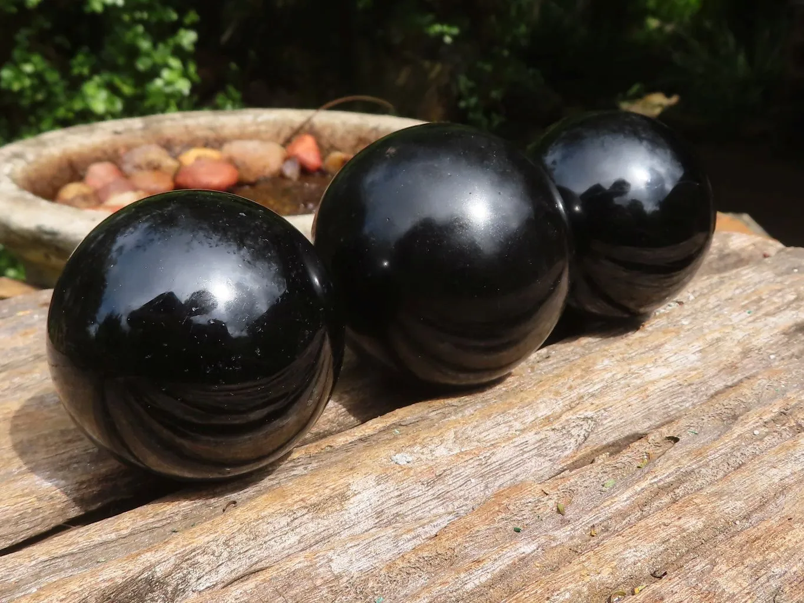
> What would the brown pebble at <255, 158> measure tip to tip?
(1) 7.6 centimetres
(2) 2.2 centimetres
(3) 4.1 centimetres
3
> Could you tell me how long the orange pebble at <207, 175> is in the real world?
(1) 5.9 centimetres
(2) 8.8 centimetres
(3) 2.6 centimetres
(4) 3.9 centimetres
4
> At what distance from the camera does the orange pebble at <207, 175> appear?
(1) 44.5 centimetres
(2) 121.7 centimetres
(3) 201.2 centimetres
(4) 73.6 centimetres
4
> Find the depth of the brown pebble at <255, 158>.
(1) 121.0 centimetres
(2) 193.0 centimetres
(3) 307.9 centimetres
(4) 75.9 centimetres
4
